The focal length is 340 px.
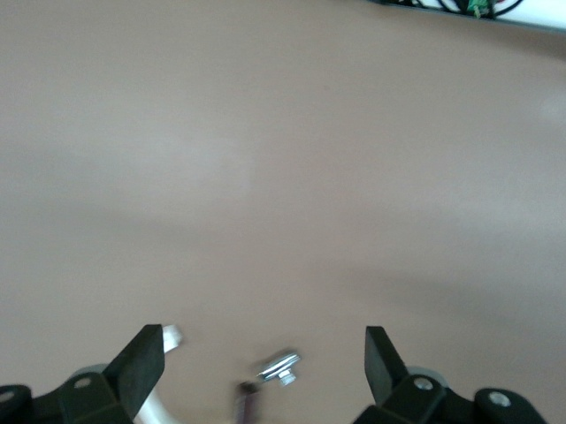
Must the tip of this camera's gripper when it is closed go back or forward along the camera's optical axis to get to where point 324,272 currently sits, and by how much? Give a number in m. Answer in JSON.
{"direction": "forward", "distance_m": 0.313}

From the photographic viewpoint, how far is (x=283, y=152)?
0.469m

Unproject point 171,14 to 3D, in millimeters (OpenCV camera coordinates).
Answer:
(-157, -276, 466)

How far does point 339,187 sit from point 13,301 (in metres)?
0.519

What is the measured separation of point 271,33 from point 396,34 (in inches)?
6.52

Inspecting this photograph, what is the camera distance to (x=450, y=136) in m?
0.450

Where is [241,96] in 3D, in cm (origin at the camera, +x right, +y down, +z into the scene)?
(-6.0, -16.3, 46.7)

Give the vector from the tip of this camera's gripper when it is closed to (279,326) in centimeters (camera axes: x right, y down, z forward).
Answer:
(0.1, 9.6, 32.5)

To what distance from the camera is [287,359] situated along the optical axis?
476mm

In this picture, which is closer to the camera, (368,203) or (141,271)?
(368,203)

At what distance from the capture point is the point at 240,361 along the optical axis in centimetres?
49.8

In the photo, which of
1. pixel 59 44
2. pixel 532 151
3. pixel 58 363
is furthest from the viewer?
pixel 58 363

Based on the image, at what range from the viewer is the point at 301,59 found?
18.00 inches

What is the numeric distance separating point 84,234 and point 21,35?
29.5 centimetres

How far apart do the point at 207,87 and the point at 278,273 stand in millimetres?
275

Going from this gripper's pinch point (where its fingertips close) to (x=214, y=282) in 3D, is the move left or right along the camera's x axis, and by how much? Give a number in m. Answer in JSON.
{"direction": "left", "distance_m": 0.092}

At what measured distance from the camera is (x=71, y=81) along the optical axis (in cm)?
48.5

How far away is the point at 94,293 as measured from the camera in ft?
1.666

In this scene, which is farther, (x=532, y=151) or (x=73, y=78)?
(x=73, y=78)

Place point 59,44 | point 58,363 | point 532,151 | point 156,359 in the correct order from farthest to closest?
point 58,363, point 59,44, point 532,151, point 156,359

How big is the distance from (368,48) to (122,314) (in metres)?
0.513

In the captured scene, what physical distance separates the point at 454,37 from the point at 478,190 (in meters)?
0.201

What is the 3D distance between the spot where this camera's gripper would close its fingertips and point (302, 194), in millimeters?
322

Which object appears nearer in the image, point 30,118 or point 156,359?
point 156,359

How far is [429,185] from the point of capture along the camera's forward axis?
457 mm

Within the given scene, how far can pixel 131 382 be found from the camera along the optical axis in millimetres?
122

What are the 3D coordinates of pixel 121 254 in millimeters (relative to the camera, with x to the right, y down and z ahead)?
(-240, 57, 499)
